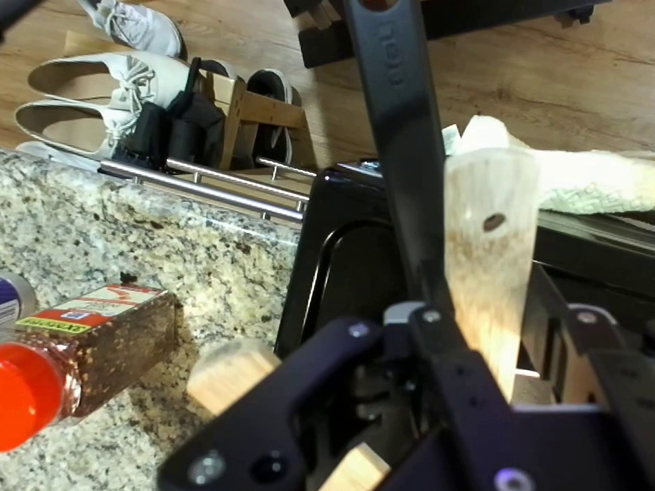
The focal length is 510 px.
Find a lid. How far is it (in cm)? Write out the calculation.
Position in the image: (5, 381)
Endpoints: (5, 343), (5, 451)
Apparent span = 451 - 343 = 108 px
Actual span: about 5.7 cm
Depth = focal length * actual span / apparent span = 510 * 5.7 / 108 = 26.9 cm
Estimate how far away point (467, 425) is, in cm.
8.2
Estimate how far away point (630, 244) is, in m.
0.334
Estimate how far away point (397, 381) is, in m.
0.120
